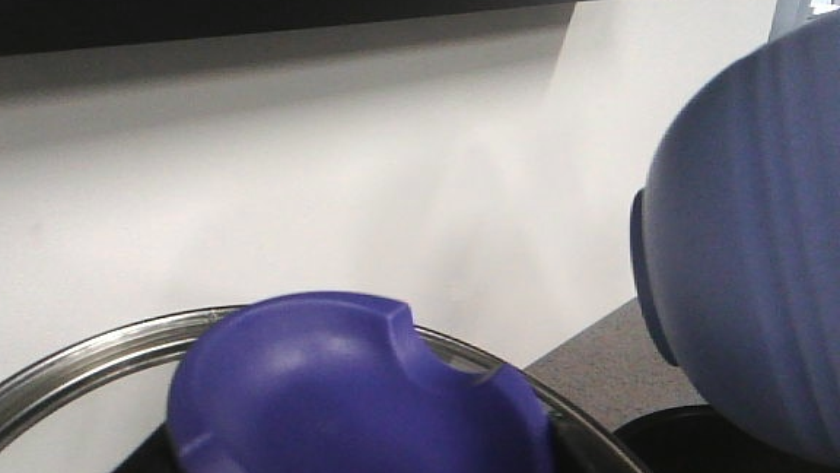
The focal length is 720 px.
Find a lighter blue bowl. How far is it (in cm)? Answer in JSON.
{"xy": [738, 205], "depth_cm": 19.0}
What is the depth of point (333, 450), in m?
0.117
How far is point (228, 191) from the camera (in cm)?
33.2
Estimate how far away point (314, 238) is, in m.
0.381
